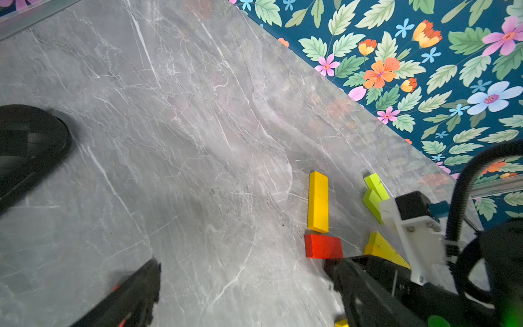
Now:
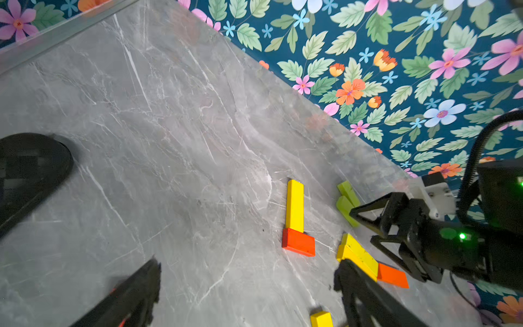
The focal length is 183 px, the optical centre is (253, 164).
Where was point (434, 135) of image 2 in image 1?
[477, 124]
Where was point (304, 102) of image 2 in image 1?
[327, 85]
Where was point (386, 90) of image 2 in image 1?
[424, 70]
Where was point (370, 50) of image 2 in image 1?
[410, 21]
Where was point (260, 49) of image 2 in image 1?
[280, 24]
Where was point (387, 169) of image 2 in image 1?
[417, 162]
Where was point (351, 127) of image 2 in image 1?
[379, 114]
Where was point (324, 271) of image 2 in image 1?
hidden
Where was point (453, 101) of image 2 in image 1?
[507, 84]
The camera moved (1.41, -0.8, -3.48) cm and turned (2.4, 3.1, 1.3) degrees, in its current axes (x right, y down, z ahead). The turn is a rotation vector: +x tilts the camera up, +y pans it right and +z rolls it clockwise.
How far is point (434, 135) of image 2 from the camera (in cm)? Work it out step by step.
Same point in image 1: (477, 124)
Lens distortion: small
Corrected for the turn = (477, 124) rotated by (-2.4, -3.1, -1.3) degrees = (451, 130)
Disparity in x = 451 - 434 = 17 px
Pixels from centre = 451 - 253 = 198 px
Depth = (focal length * move right - pixels from centre * move ahead) / disparity = (183 * 1.41 - 198 * (-3.48)) / 17 = (258.03 - (-689.04)) / 17 = 947.07 / 17 = 55.7 cm
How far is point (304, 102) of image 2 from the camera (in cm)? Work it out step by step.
Same point in image 1: (327, 85)
Lens distortion: small
Corrected for the turn = (327, 85) rotated by (-2.4, -3.1, -1.3) degrees = (313, 94)
Disparity in x = 313 - 304 = 9 px, too small to triangulate
Depth by eye ≈ 52.7 cm
